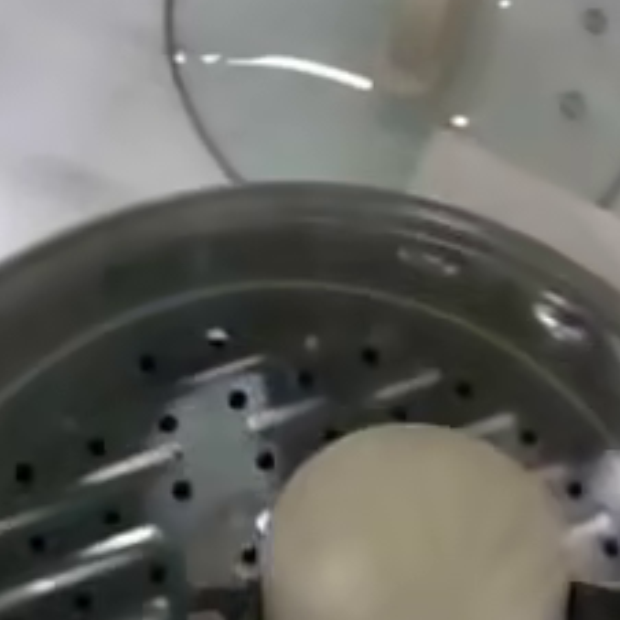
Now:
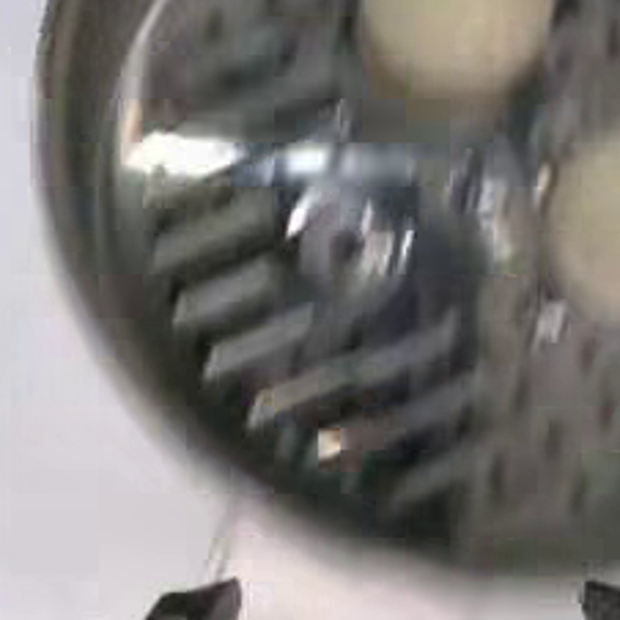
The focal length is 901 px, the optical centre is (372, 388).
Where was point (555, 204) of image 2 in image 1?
out of view
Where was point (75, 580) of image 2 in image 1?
out of view
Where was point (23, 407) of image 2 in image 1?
out of view
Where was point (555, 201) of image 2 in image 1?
out of view
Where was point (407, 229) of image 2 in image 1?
out of view
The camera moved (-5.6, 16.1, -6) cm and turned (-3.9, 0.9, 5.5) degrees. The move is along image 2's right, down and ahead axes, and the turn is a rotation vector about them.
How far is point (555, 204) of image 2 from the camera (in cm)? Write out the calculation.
Same point in image 1: out of view, so can't triangulate
Depth by eye: about 34.8 cm
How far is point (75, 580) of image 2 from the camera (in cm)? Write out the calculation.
Same point in image 1: out of view, so can't triangulate
Depth by eye: about 46.2 cm
